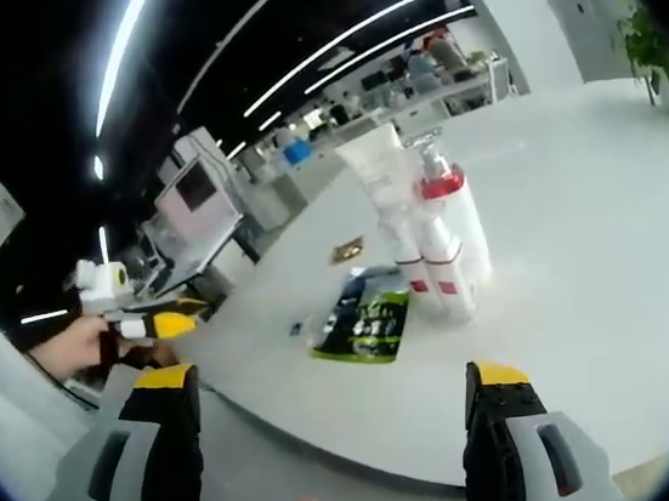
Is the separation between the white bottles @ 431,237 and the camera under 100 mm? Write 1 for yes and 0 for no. 0
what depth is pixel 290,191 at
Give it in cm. 359 cm
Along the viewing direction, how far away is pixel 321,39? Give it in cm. 324 cm
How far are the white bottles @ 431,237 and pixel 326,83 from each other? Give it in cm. 510 cm
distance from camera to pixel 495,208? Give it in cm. 32 cm
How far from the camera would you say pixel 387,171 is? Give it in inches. 9 in
